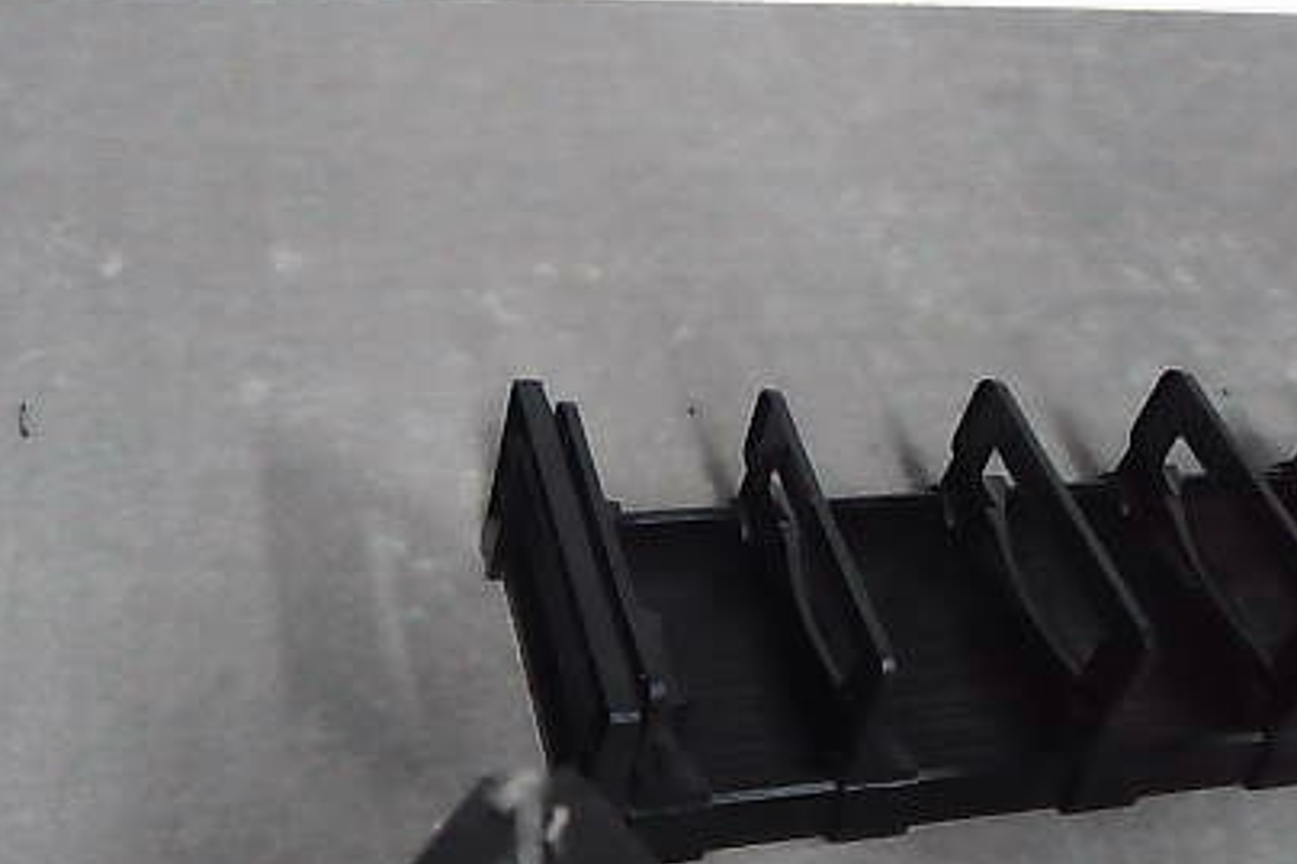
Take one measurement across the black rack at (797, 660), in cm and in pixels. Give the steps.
Real size ≈ 12.7 cm
Edges: (1007, 390), (1018, 807)
Size in pixels = √((1018 - 1007)² + (807 - 390)²) = 417 px
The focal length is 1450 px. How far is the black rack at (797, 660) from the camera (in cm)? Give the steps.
Depth = focal length × real size / size in pixels = 1450 × 12.7 / 417 = 44.2 cm
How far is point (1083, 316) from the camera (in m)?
0.619
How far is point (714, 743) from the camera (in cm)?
43.8
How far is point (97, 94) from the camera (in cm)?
62.9
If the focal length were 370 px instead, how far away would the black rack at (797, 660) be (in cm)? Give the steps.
Depth = focal length × real size / size in pixels = 370 × 12.7 / 417 = 11.3 cm
